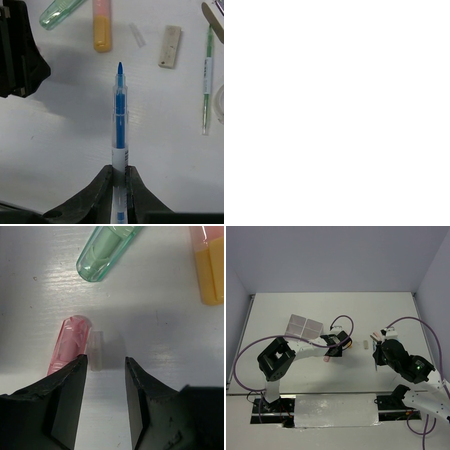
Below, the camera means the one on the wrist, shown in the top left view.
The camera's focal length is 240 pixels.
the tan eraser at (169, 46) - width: 20 millimetres
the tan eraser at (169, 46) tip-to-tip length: 56 millimetres
